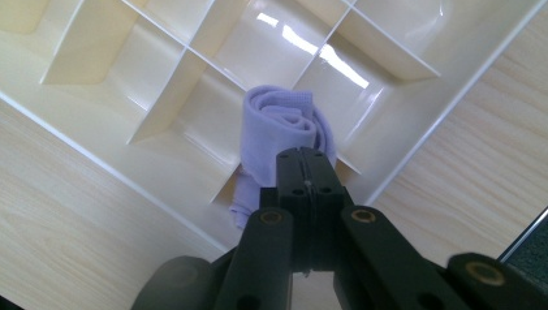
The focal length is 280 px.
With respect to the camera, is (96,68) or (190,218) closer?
(190,218)

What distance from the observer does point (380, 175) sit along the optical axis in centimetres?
13.2

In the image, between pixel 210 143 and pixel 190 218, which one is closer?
pixel 190 218

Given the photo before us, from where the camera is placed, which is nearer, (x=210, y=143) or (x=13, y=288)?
(x=210, y=143)

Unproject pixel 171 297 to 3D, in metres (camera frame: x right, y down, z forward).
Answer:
(-0.019, 0.026, 0.051)

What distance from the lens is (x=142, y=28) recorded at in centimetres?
19.0

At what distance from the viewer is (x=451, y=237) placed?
20.8cm

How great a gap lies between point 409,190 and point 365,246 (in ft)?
0.53

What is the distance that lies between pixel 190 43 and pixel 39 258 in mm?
229

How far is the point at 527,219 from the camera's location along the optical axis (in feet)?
0.66

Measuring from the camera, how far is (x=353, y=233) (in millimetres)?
66

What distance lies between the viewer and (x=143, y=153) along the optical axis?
0.16 m

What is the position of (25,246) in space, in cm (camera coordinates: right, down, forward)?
(-20.8, 7.7, 23.4)

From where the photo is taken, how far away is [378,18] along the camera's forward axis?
0.595 feet

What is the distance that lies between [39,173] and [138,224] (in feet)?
0.28

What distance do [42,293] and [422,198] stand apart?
323 mm

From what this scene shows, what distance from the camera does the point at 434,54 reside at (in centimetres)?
17.3

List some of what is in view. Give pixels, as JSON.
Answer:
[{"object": "rolled lavender cloth", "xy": [279, 129]}]
